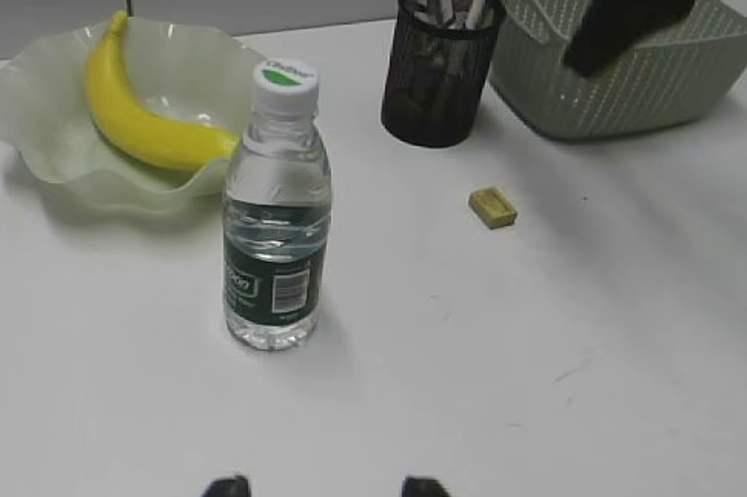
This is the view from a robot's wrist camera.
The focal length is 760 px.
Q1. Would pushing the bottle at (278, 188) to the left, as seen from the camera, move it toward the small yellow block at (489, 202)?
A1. no

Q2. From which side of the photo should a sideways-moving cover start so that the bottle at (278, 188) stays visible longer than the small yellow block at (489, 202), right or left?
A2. right

